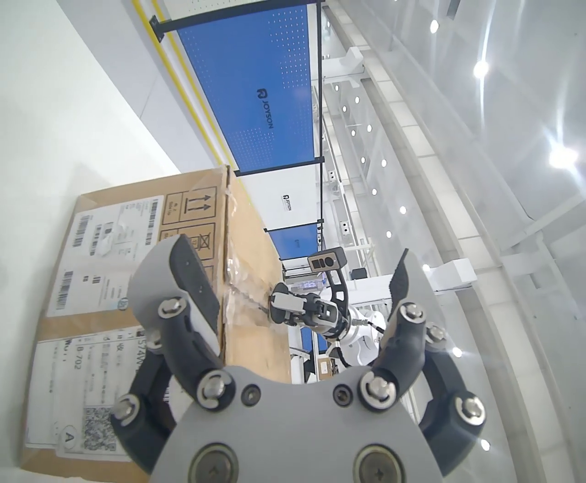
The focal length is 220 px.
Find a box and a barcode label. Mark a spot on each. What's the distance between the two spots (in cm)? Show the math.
Box: pixel (90, 342), depth: about 15.4 cm
Barcode label: pixel (84, 220), depth: about 20.2 cm
Gap in the image plane: about 11.0 cm
Depth gap = 20.2 - 15.4 = 4.8 cm
Distance = sqrt(gap in the image plane^2 + depth gap^2) = sqrt(11.0^2 + 4.8^2) = 12.0 cm
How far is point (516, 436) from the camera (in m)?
3.983
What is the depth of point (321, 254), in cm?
39.3
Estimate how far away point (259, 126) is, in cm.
212.5
